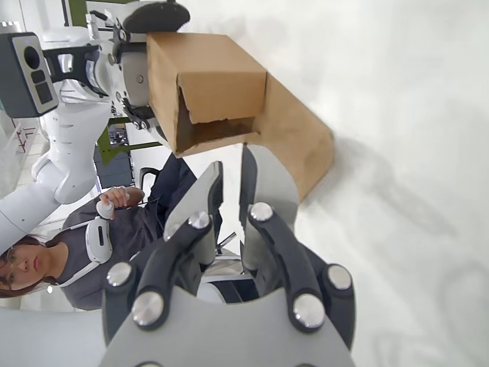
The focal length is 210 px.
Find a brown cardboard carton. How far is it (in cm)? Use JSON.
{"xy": [213, 97], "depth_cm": 16.8}
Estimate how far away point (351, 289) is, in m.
0.06
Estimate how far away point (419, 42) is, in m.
0.09
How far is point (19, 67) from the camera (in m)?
0.15
